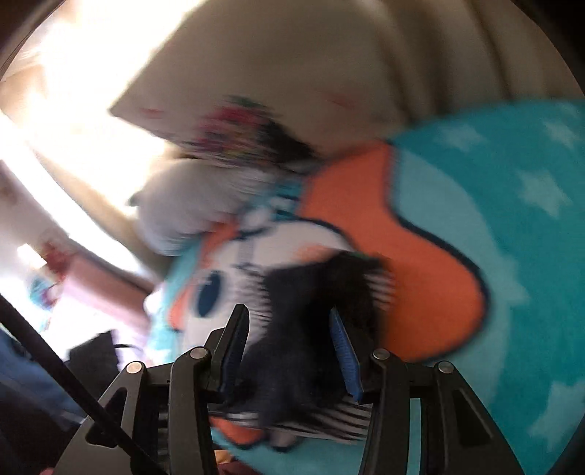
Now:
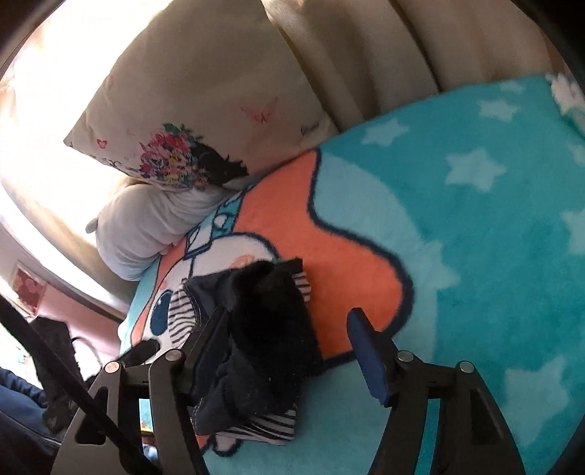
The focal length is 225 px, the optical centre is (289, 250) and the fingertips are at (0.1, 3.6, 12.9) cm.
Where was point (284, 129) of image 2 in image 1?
[358, 116]
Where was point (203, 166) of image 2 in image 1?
[269, 145]
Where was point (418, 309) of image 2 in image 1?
[495, 322]
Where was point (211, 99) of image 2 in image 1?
[287, 75]
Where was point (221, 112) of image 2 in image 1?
[296, 90]
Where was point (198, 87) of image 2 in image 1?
[275, 60]
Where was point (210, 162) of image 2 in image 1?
[275, 141]
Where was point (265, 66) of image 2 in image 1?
[346, 48]
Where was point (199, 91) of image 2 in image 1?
[275, 64]
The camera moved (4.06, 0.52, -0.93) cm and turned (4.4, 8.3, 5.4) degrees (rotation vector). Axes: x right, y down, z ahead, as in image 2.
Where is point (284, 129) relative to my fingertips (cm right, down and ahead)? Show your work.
Same point in image 1: (358, 116)
Lens distortion: too large to triangulate
Estimated depth ≈ 25.2 cm
Right of the camera ≈ -0.6 cm
Down from the camera ≈ -15.1 cm
From the fingertips = (right, down, depth) − fingertips = (-0.6, -15.1, 25.2) − (0.1, 3.6, 12.9) = (-0.7, -18.7, 12.3) cm
Between the fingers? no
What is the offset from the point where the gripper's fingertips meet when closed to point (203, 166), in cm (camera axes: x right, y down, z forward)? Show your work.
Same point in image 1: (269, 145)
Lens distortion: too large to triangulate
Estimated depth ≈ 27.5 cm
Right of the camera ≈ -11.6 cm
Down from the camera ≈ -11.4 cm
From the fingertips = (right, down, depth) − fingertips = (-11.6, -11.4, 27.5) − (0.1, 3.6, 12.9) = (-11.7, -15.0, 14.6) cm
Between the fingers? no
